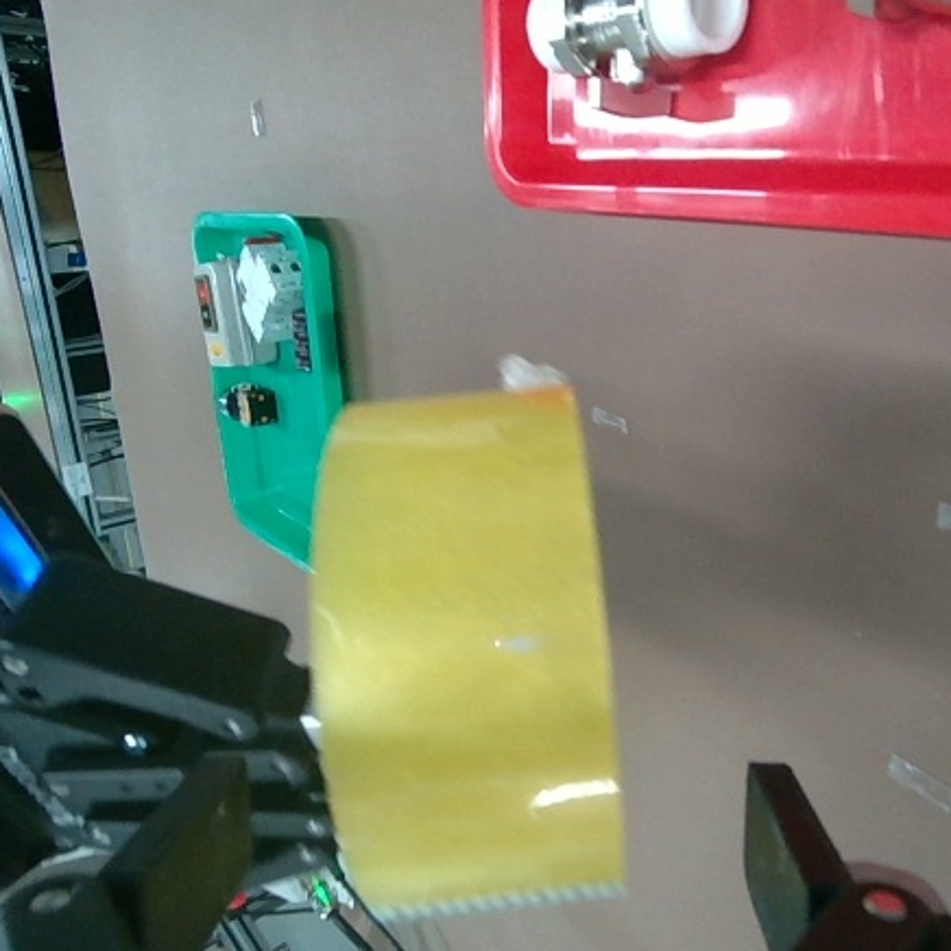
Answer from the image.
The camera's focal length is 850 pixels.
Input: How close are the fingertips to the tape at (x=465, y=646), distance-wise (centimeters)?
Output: 3
